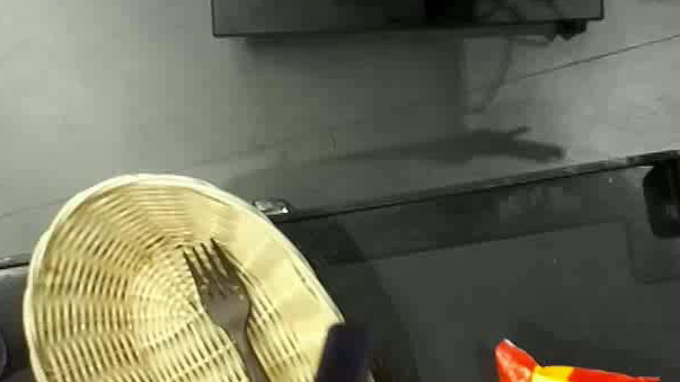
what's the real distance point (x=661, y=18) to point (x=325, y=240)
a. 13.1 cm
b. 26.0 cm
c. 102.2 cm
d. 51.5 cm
c. 102.2 cm
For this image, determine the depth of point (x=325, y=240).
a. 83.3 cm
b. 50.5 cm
b. 50.5 cm
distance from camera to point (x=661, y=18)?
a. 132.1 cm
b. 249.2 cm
a. 132.1 cm
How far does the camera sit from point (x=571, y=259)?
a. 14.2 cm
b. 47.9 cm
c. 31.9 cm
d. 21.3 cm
b. 47.9 cm
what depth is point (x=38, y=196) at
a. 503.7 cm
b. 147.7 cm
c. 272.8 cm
b. 147.7 cm
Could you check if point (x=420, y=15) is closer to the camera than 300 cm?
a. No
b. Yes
b. Yes
